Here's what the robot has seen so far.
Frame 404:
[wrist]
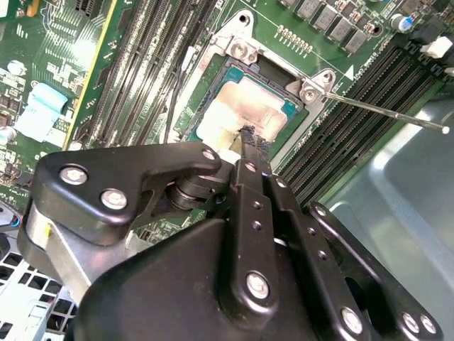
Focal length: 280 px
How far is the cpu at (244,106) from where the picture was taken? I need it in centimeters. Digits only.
15.7
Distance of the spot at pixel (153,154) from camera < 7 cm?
no
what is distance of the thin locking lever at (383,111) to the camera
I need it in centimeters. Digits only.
11.7
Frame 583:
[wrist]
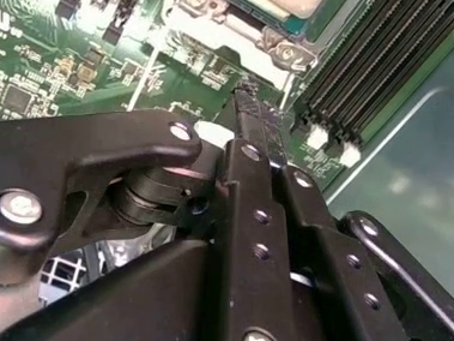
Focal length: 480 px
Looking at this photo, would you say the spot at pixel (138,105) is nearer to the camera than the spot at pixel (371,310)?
no
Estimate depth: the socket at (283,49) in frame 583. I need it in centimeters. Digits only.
21.1
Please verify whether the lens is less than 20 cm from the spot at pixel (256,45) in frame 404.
yes
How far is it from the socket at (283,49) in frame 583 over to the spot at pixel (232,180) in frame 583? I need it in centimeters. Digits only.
12.3
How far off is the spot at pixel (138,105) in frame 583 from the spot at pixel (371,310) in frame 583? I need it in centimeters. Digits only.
17.0
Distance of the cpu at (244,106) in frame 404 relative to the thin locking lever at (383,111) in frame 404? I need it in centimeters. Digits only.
6.9
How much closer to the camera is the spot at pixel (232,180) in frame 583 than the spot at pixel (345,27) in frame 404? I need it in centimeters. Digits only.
3.2
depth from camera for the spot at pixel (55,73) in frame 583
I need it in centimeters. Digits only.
21.6
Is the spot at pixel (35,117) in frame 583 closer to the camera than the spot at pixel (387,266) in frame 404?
no
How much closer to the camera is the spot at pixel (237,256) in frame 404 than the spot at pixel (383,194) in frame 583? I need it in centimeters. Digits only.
15.9
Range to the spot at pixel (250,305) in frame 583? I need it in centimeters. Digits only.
7.0
